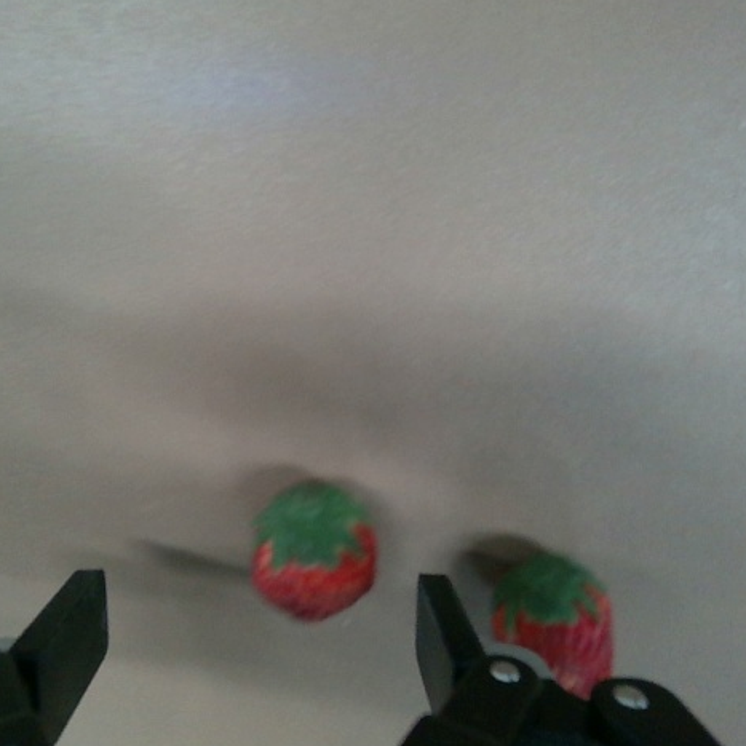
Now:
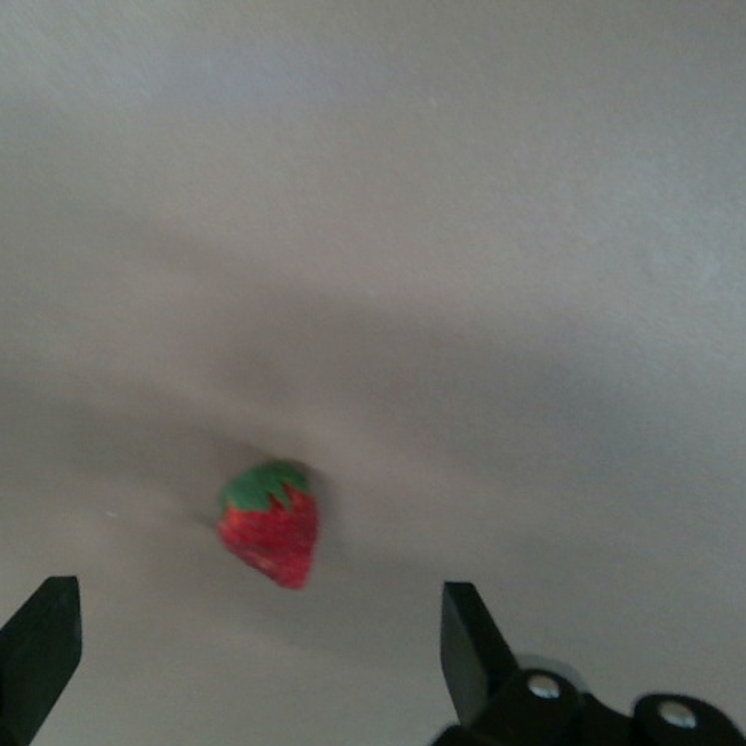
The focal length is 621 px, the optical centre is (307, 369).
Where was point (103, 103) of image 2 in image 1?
[353, 151]
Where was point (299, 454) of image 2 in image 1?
[569, 541]
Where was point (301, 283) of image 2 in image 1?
[580, 345]
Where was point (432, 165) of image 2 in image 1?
[742, 196]
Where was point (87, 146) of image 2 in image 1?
[333, 203]
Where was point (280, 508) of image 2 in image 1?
[583, 617]
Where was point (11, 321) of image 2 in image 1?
[237, 412]
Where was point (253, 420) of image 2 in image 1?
[516, 507]
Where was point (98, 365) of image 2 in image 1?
[337, 455]
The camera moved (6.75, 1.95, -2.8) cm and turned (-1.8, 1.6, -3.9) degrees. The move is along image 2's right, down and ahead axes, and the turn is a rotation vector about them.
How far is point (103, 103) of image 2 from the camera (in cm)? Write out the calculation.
In image 1: (353, 151)
Lens distortion: small
With the camera's turn undone = (353, 151) rotated by (1.8, -1.6, 3.9) degrees = (352, 132)
Parallax in x = 352 - 103 = 249 px
Pixels from centre = 352 - 307 = 45 px
Depth = (focal length × move right - pixels from centre × move ahead) / parallax = (621 × 6.75 - 45 × (-2.8)) / 249 = (4191.75 - (-126)) / 249 = 4317.75 / 249 = 17.3 cm
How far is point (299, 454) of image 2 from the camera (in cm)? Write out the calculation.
In image 1: (569, 541)
Lens distortion: small
With the camera's turn undone = (569, 541) rotated by (1.8, -1.6, 3.9) degrees = (535, 535)
Parallax in x = 535 - 299 = 236 px
Pixels from centre = 535 - 307 = 228 px
Depth = (focal length × move right - pixels from centre × move ahead) / parallax = (621 × 6.75 - 228 × (-2.8)) / 236 = (4191.75 - (-638.4)) / 236 = 4830.15 / 236 = 20.5 cm
